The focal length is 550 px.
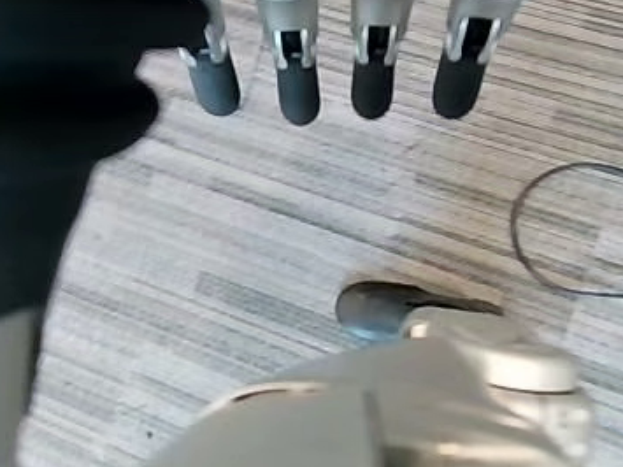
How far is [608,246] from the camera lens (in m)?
0.62

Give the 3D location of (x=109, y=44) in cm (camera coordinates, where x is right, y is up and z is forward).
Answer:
(-3.0, 2.8, 8.0)

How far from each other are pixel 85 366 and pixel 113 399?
0.06 meters

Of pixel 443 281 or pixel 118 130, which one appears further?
pixel 443 281

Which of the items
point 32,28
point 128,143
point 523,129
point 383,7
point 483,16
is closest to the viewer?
point 32,28

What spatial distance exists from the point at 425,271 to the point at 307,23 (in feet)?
1.65

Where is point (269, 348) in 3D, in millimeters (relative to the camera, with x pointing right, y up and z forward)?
(-51, -138, 678)

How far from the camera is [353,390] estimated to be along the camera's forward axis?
22.8 centimetres

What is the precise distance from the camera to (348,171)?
2.161 feet

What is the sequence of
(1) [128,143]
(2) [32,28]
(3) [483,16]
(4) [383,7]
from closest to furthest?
(2) [32,28], (1) [128,143], (3) [483,16], (4) [383,7]

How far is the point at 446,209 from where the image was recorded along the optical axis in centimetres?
64.2

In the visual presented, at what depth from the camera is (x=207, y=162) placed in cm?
68.9

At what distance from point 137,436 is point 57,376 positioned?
132 mm

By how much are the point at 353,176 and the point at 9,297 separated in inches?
22.70

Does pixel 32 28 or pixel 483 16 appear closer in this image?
pixel 32 28

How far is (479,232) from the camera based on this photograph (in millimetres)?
637

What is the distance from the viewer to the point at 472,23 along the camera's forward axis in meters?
0.14

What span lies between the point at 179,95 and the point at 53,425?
449 millimetres

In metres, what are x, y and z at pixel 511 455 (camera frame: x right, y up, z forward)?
(0.081, -0.089, 0.230)

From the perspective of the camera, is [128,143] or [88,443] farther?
[88,443]

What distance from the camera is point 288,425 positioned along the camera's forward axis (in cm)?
20.0

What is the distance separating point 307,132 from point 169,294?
0.866ft

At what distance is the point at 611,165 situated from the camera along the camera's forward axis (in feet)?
2.02
